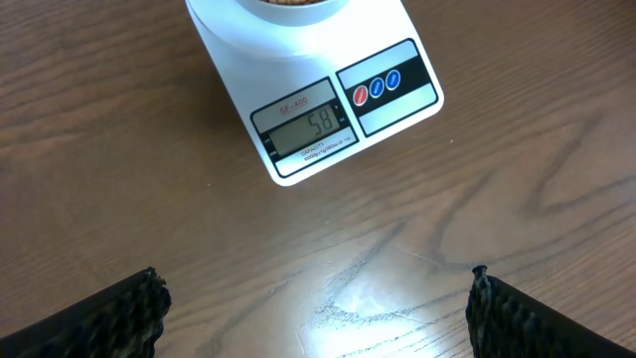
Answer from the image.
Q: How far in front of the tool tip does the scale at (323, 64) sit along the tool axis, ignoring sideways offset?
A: 189 millimeters
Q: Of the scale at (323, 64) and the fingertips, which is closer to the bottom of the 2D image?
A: the fingertips
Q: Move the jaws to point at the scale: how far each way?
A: 2 millimeters to the right and 43 millimeters up
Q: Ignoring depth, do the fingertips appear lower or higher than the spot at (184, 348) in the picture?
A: higher
